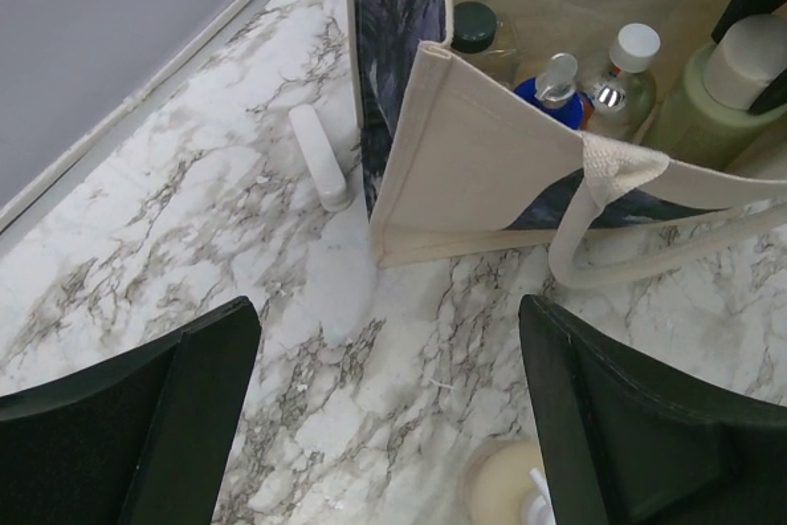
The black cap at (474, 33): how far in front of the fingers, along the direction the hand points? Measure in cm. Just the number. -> 25.6
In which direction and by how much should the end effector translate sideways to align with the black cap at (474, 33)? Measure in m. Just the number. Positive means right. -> 0.052
